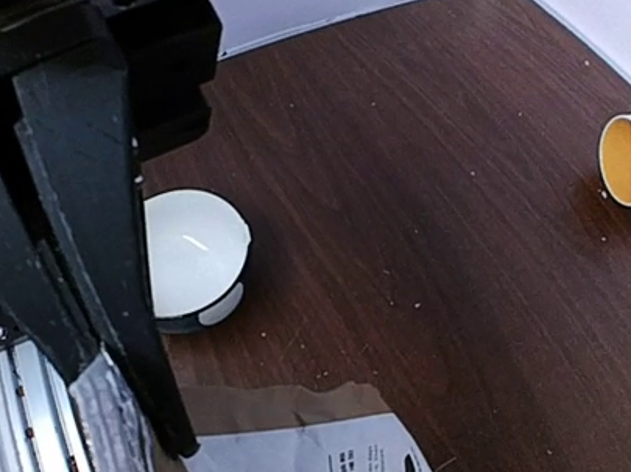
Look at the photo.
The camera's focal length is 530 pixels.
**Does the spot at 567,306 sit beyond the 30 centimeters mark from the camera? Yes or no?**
yes

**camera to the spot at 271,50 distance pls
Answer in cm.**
60.0 centimeters

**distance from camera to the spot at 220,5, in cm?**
58.3 centimeters

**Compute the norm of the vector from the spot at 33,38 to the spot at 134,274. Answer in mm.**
46 millimeters

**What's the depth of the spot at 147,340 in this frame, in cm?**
8.9 centimeters

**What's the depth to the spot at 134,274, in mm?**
87 millimeters

